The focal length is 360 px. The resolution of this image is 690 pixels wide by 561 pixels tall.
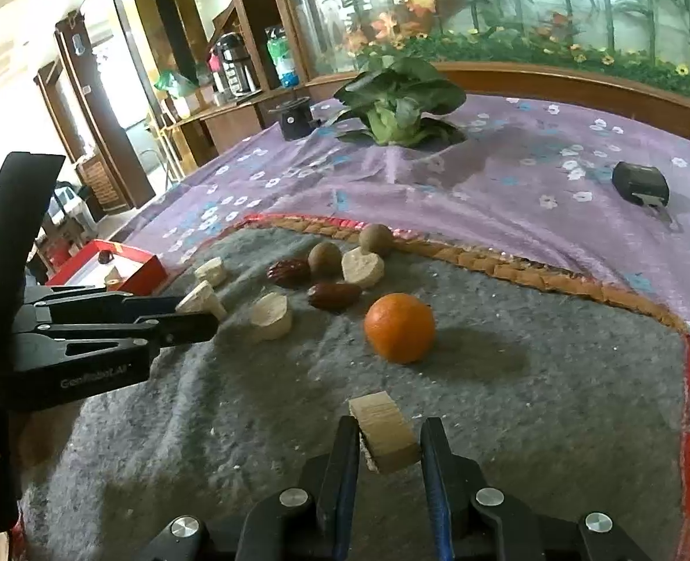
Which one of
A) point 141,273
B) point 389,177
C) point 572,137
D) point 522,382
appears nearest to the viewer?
point 522,382

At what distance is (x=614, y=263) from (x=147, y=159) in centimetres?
467.3

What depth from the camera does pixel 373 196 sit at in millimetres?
298

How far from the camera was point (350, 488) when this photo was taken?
0.079 metres

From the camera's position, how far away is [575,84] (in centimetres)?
84.8

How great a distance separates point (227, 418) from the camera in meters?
0.177

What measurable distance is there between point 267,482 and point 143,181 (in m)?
4.037

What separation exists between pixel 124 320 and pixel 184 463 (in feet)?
0.318

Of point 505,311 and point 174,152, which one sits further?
point 174,152

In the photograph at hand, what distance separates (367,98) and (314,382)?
35.1 cm

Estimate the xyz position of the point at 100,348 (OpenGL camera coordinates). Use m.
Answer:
(-0.113, -0.026, -0.135)

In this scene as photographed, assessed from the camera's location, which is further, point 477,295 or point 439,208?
point 439,208

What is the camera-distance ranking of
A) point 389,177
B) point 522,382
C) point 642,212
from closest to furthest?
1. point 522,382
2. point 642,212
3. point 389,177

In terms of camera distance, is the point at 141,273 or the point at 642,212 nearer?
the point at 642,212

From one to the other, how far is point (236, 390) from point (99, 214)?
4680 mm

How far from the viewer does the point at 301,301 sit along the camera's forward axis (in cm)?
23.2

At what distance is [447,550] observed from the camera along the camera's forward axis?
5.6 centimetres

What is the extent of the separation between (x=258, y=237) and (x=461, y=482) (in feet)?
0.885

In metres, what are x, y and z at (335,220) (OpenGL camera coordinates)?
(-0.008, 0.049, -0.290)

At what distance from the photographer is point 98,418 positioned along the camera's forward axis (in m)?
0.198

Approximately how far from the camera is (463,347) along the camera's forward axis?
0.565 feet

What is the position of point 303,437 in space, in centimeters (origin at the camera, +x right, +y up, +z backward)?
(-2.1, -7.4, -15.8)

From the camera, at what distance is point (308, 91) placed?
4.686ft
